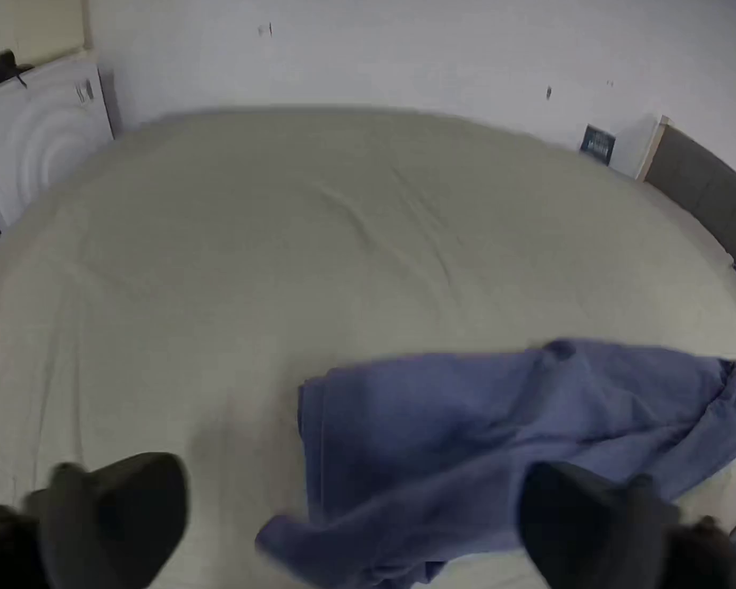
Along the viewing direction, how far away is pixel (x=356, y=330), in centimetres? 22 centimetres.
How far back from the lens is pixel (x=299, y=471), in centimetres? 15 centimetres.
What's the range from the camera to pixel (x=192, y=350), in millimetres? 194 millimetres.
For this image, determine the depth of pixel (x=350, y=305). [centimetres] 23 centimetres.
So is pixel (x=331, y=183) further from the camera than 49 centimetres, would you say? No.
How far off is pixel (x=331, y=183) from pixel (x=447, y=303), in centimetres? 23 centimetres.
